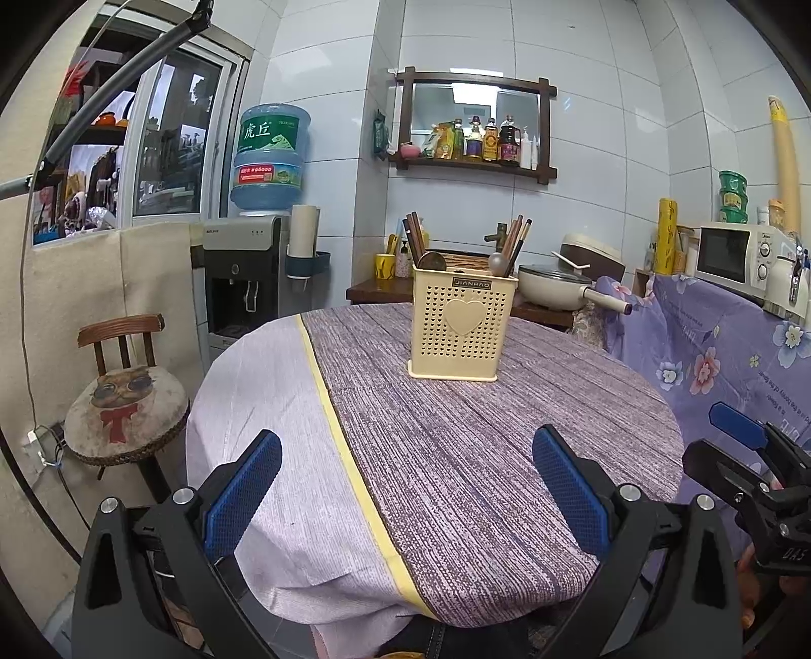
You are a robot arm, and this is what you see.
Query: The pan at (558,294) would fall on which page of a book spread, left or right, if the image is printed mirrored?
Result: Left.
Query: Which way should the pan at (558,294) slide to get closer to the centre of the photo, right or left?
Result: Left.
